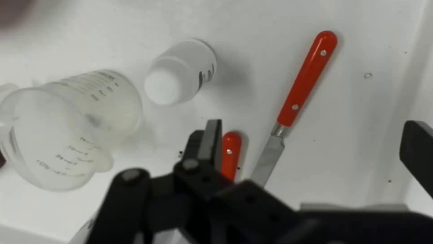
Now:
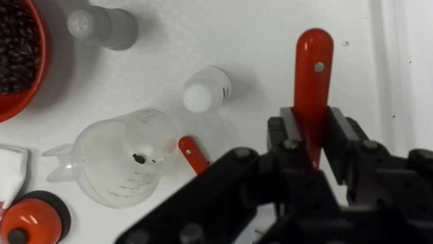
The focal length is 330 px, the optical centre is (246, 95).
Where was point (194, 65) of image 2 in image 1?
[178, 36]
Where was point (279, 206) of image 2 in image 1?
on the gripper
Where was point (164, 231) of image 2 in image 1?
on the gripper
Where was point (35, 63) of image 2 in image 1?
out of view
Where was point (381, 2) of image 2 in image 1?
[431, 35]
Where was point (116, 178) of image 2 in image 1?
[42, 156]
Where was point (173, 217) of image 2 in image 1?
on the gripper
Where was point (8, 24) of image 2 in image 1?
out of view
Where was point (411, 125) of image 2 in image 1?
[405, 182]
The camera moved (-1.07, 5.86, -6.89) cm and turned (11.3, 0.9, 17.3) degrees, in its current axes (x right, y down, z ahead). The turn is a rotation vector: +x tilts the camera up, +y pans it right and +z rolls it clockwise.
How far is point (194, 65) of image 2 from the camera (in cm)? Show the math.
Match in image 1: (178, 36)
Lens distortion: small
Corrected for the turn = (178, 36) rotated by (-11.3, -0.9, -17.3) degrees = (169, 124)
Shift in y = 124 - 65 = 59 px
Pixels from centre = 124 - 95 = 29 px
Depth = (focal length × move down - pixels from centre × move ahead) / shift = (330 × 5.86 - 29 × (-6.89)) / 59 = (1933.8 - (-199.81)) / 59 = 2133.61 / 59 = 36.2 cm
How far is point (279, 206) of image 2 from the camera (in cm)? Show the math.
Match in image 1: it moves with the camera, so can't triangulate
Depth ≈ 11.8 cm
